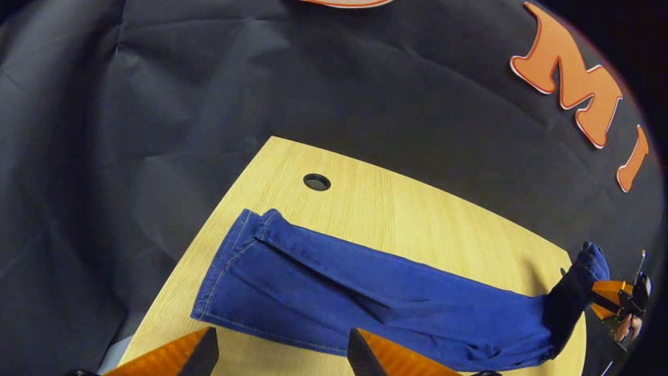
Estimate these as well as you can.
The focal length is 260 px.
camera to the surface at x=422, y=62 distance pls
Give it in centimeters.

37.6

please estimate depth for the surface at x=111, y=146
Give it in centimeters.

38.7

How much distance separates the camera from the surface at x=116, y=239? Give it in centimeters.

46.7

